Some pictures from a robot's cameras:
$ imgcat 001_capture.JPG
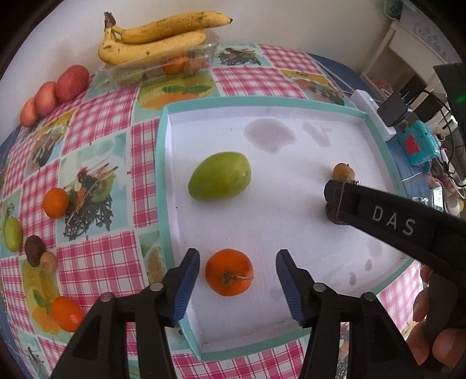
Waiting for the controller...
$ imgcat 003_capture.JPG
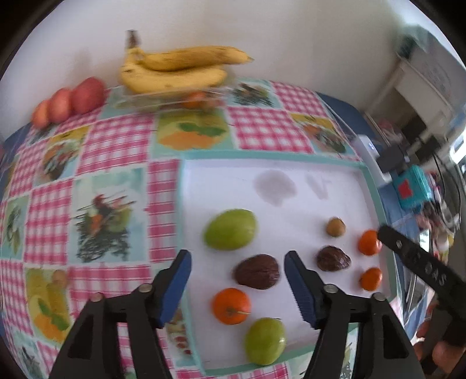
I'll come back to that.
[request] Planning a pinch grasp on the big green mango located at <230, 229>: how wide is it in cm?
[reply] 5.1 centimetres
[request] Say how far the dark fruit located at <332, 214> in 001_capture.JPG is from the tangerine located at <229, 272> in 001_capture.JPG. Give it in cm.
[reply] 10.7 centimetres
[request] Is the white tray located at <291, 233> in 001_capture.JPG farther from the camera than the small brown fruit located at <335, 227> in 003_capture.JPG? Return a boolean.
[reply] false
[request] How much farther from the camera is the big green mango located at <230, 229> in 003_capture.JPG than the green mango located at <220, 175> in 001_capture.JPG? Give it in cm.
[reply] 2.6 centimetres
